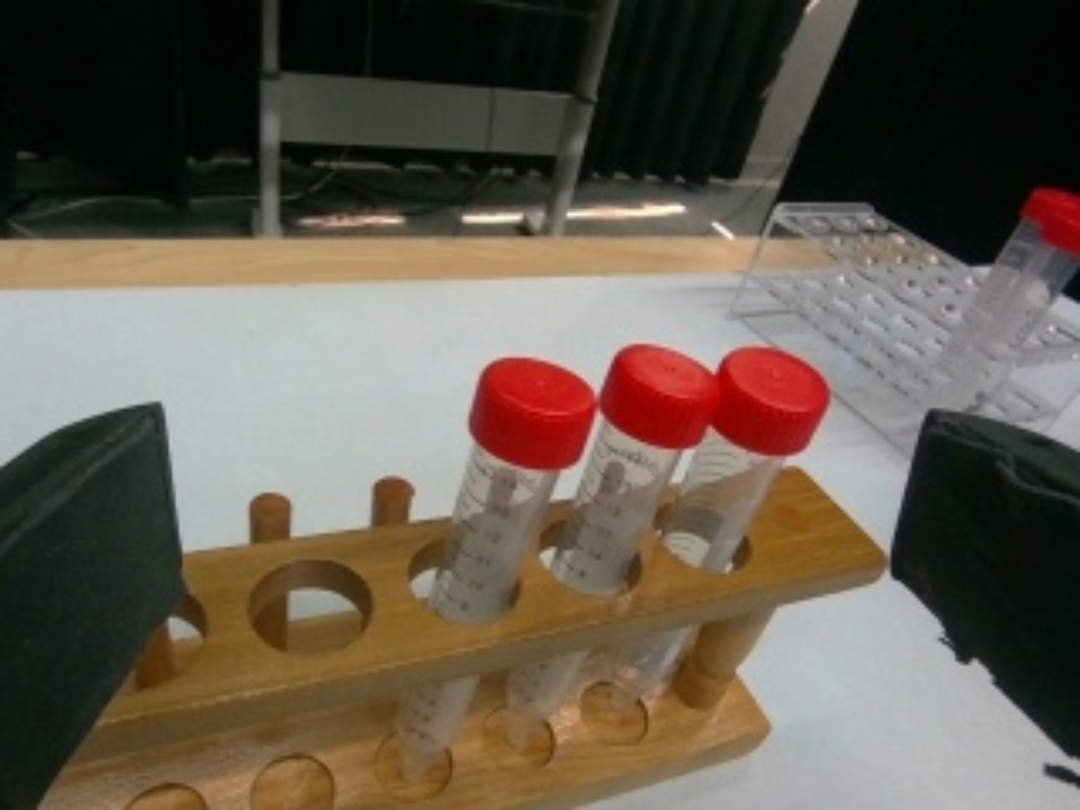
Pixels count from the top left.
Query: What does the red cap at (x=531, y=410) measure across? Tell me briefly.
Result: Just about 1.9 centimetres.
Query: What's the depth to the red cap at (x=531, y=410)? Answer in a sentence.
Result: I'd say 11.8 centimetres.
